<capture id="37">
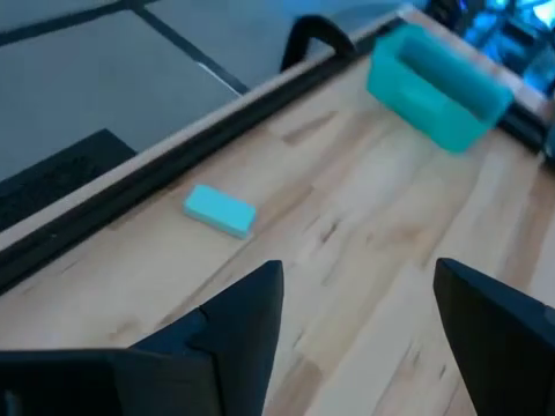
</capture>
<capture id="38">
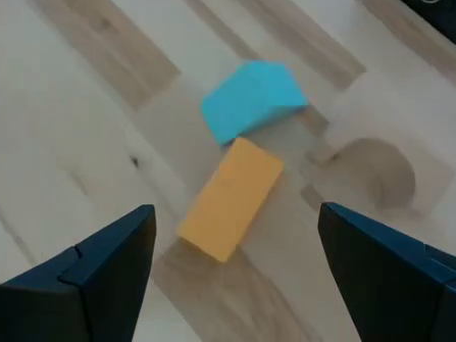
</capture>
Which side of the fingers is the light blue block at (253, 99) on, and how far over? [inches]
right 0.6 inches
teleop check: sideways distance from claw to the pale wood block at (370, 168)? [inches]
right 3.3 inches
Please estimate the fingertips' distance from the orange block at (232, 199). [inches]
2.3 inches
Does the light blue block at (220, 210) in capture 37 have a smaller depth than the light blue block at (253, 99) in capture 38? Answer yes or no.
no
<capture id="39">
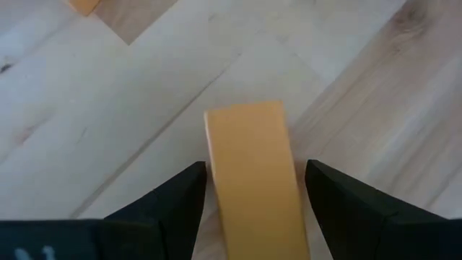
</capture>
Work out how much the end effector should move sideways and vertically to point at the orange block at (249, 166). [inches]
left 0.2 inches, up 0.5 inches
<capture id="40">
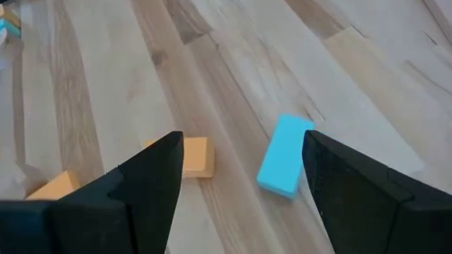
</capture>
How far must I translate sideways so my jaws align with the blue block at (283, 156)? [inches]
right 1.7 inches
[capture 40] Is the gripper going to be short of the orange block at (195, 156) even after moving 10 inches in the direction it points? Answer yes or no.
no
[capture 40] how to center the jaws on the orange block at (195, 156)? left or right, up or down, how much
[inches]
left 1.2 inches, down 3.2 inches
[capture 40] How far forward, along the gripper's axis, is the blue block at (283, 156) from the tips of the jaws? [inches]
4.1 inches
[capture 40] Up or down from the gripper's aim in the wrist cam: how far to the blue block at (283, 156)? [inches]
down 2.8 inches
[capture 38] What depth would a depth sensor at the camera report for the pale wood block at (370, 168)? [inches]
7.4 inches
